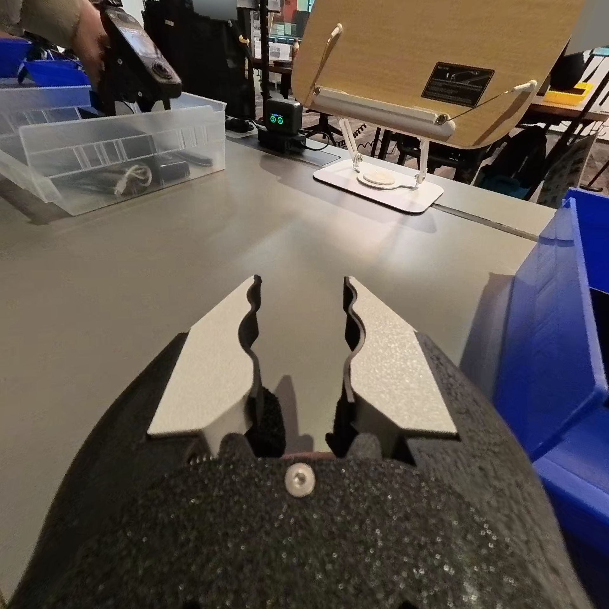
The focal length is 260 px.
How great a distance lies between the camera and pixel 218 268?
28.9cm

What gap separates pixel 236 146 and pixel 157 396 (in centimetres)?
67.3

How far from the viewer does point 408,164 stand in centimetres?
262.6

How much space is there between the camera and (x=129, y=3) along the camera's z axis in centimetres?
362.9

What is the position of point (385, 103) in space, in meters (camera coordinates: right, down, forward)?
(0.108, -0.267, 0.339)

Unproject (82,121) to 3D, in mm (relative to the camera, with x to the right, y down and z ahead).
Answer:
(-253, -208, 291)

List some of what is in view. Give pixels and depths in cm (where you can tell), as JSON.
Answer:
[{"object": "grey worktop", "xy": [230, 247], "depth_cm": 31.9}, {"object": "clear plastic bin", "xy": [132, 158]}, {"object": "tilted wooden stand", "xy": [412, 49], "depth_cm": 33.7}, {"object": "blue bin", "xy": [543, 329], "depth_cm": 16.7}]

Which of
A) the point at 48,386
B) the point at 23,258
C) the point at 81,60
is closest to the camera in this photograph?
the point at 48,386

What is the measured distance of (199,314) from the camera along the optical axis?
0.240 metres

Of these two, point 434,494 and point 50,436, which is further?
point 50,436

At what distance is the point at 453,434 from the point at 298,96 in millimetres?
519

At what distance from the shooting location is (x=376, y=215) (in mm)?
411

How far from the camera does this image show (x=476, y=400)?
69mm

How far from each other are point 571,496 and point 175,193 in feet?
1.677

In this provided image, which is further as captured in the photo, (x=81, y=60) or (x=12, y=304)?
(x=81, y=60)

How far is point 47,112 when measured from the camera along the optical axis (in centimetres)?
39.6

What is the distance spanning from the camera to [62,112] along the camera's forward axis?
0.411m

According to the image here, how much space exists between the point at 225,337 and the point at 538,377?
17.3 cm
